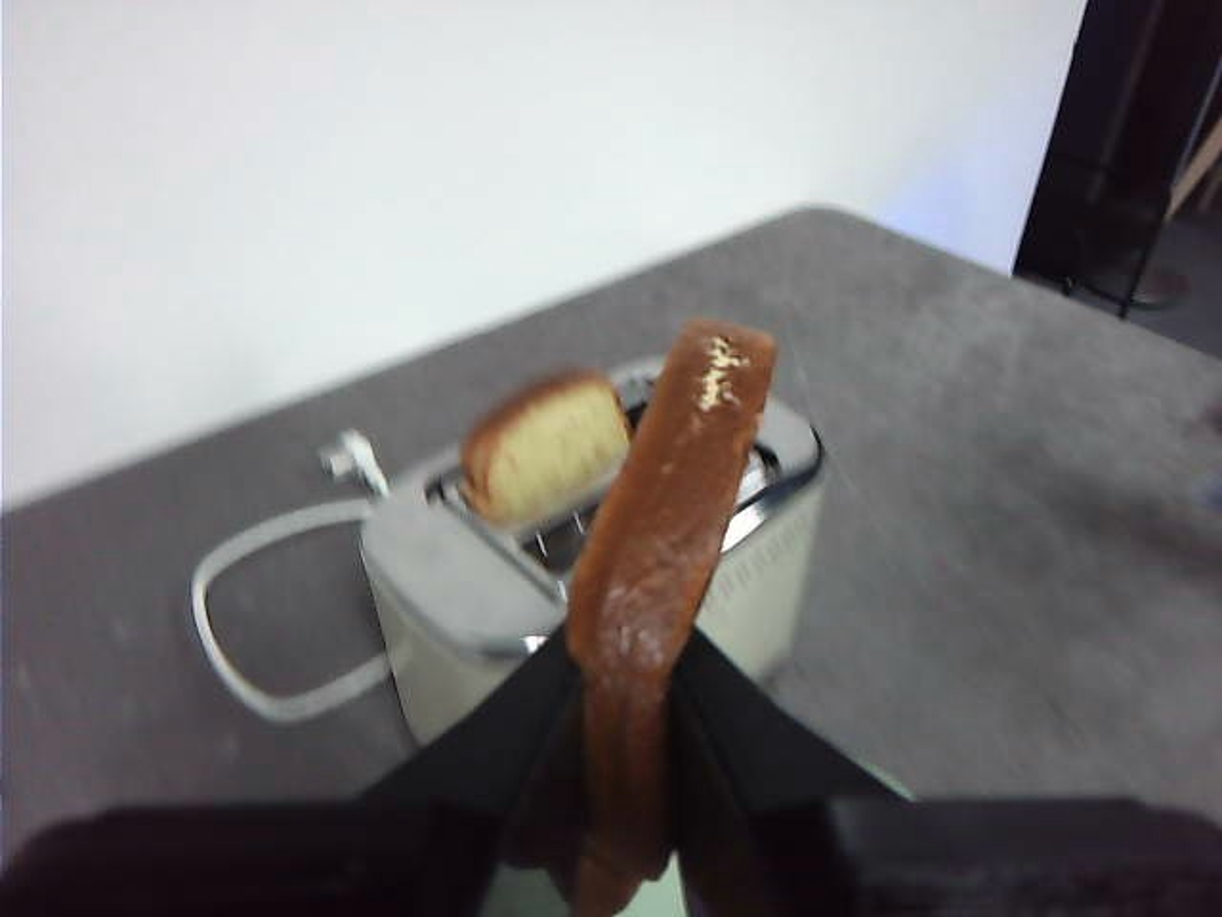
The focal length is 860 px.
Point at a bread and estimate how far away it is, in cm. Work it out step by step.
Pixel: (659, 575)
Opposite edges: (569, 602), (692, 628)
Size in the image = √((692 - 569)² + (628 - 602)²) = 126 px
Physical size ≈ 1.5 cm
Distance = focal length · physical size / size in the image = 860 · 1.5 / 126 = 10.2 cm
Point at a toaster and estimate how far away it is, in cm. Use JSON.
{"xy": [451, 568], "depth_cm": 42.2}
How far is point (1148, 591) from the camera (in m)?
0.650
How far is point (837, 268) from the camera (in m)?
1.070
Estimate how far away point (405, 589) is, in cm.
41.5
